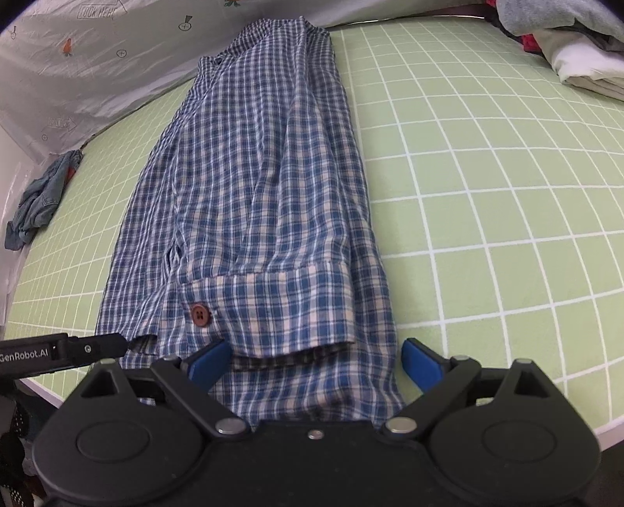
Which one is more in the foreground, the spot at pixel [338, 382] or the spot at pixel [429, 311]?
the spot at pixel [338, 382]
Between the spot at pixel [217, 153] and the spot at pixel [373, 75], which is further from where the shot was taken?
the spot at pixel [373, 75]
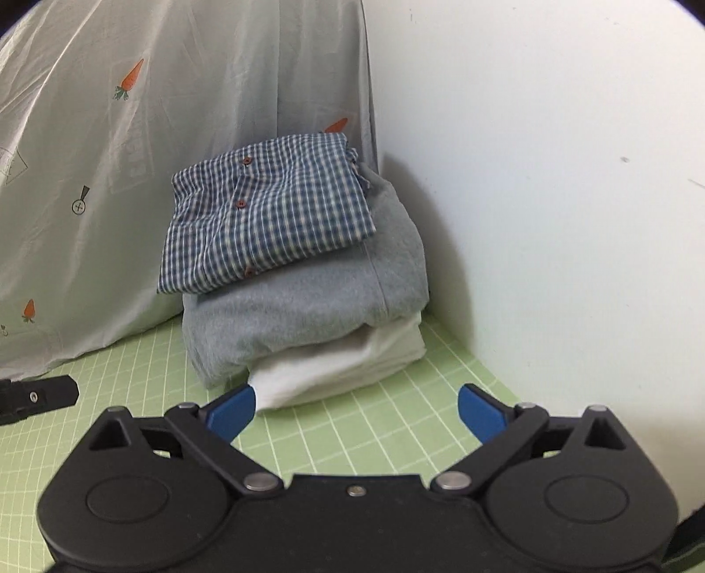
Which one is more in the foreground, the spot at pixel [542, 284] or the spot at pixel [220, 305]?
the spot at pixel [542, 284]
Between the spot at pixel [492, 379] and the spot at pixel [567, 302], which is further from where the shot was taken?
the spot at pixel [492, 379]
